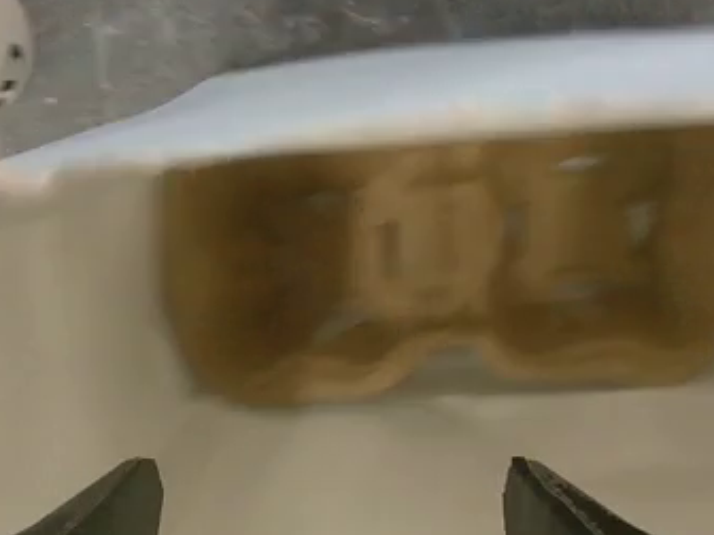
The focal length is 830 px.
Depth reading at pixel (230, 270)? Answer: Roughly 29.7 centimeters
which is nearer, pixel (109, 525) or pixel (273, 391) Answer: Pixel (109, 525)
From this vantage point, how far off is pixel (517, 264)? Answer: Roughly 30.0 centimeters
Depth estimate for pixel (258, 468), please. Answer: Roughly 30.3 centimeters
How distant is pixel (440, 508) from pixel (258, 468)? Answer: Roughly 6.9 centimeters
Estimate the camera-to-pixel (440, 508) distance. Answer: Roughly 29.3 centimeters
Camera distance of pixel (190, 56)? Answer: Roughly 33.5 centimeters
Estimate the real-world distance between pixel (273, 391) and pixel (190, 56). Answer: Roughly 13.6 centimeters
